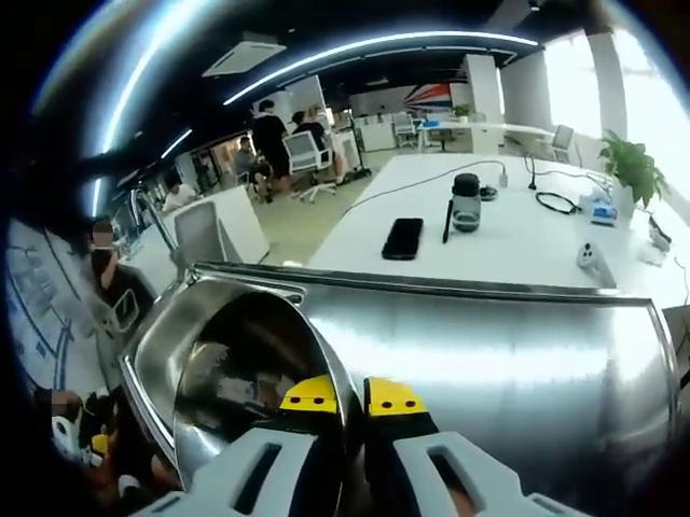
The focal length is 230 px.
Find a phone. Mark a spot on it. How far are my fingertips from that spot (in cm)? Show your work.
Where the fingertips would meet: pixel (376, 357), depth: about 12.8 cm
Phone: pixel (402, 239), depth: about 51.5 cm
Ahead = object depth - fingertip depth = 51.5 - 12.8 = 38.7 cm
Right of the fingertips: about 9.3 cm
Down from the fingertips: about -11.4 cm
Distance = sqrt(ahead^2 + right^2 + down^2) = sqrt(38.7^2 + 9.3^2 + (-11.4)^2) = 41.4 cm
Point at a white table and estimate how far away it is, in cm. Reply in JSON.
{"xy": [519, 243], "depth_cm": 42.7}
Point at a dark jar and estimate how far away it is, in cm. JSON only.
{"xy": [466, 203], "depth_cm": 46.5}
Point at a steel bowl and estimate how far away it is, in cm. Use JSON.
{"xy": [252, 377], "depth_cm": 16.6}
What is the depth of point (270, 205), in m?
3.526
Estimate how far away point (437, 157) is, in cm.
106.6
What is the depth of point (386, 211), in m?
0.660
